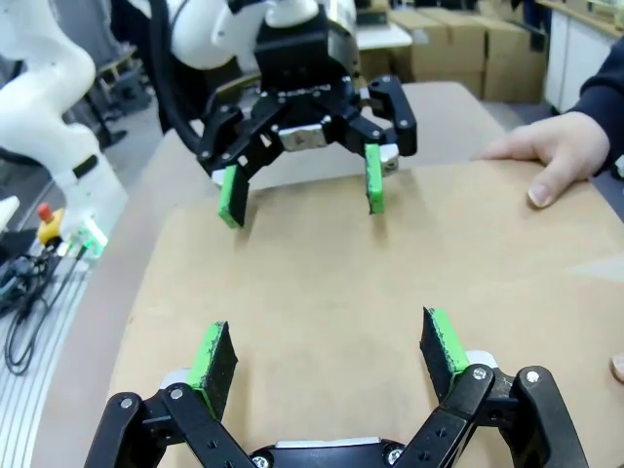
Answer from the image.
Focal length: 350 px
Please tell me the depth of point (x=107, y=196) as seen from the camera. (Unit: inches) 23.2 in
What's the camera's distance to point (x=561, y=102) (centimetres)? 187.7 cm
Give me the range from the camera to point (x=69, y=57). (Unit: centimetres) 45.4 cm
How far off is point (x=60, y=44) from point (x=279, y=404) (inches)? 25.4 in
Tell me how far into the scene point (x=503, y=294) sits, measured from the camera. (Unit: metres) 0.170 m
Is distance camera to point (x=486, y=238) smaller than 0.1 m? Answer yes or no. no
